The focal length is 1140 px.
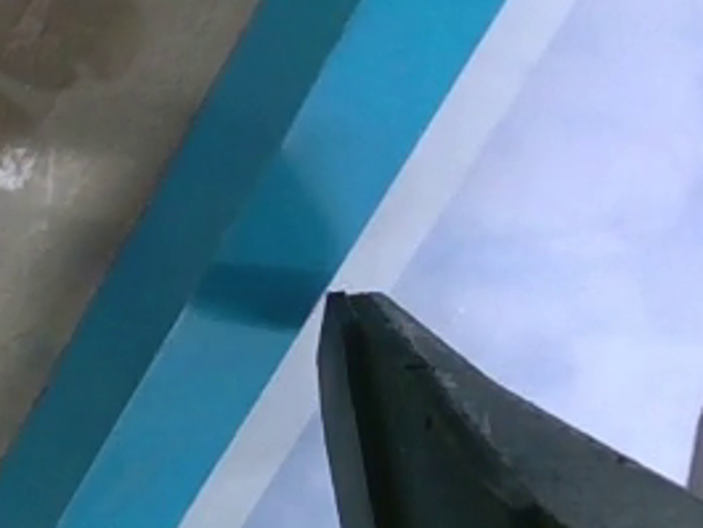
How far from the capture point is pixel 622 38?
18.0 cm

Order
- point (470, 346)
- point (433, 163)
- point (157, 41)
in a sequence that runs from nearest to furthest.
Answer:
point (157, 41) < point (433, 163) < point (470, 346)

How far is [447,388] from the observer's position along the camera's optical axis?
111 millimetres

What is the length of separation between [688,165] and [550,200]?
3.0 cm

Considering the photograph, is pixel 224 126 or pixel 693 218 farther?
pixel 693 218

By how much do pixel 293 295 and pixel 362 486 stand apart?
35 millimetres

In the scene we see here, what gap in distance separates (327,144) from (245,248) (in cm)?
1.8

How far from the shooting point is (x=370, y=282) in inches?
6.98

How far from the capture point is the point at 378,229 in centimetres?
17.1

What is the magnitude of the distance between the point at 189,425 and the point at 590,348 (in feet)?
0.276

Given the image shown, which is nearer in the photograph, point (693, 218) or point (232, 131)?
point (232, 131)

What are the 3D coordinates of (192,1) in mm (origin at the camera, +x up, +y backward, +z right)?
(34, -144, -21)

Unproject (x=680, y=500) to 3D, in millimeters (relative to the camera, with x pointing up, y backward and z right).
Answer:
(-17, -90, 23)

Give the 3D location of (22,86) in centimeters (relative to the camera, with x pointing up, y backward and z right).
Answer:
(2.2, -13.9, -4.2)

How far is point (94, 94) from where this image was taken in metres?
0.144

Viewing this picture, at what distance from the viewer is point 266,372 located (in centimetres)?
17.2

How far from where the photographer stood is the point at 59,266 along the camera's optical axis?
0.516 ft

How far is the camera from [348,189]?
0.161 m

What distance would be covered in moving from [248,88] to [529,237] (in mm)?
63

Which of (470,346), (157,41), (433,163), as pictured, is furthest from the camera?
(470,346)

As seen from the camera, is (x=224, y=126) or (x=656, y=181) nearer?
(x=224, y=126)

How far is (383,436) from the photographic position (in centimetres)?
13.0

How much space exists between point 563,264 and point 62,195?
0.091m
